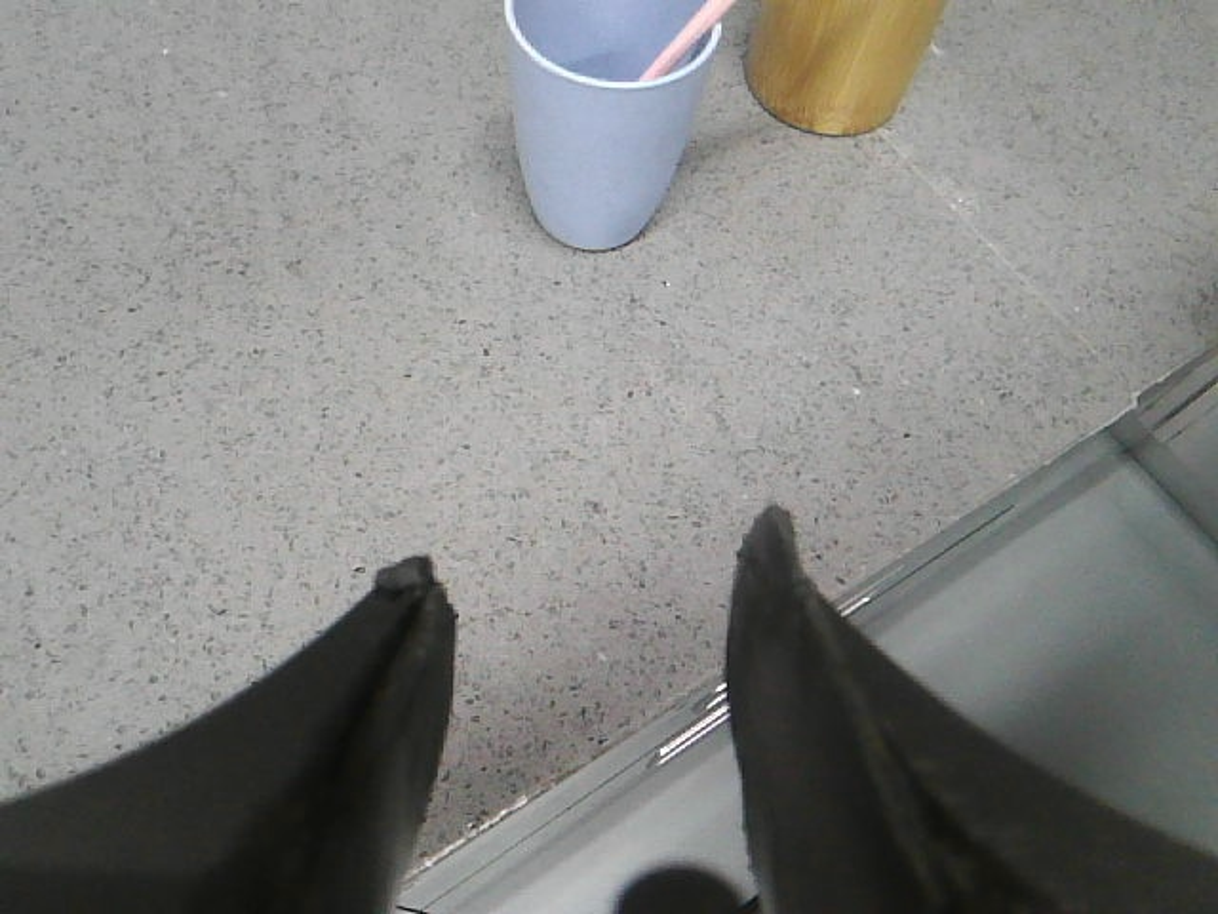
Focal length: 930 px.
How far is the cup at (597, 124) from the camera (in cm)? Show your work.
Actual size: about 6.8 cm
Edge pixels: (514, 124), (691, 124)
Size in the image = 691 - 514 = 177 px
Depth = focal length * actual size / size in the image = 930 * 6.8 / 177 = 35.7 cm
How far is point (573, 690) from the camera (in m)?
0.323
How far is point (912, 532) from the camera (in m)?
0.364
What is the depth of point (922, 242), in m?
0.437
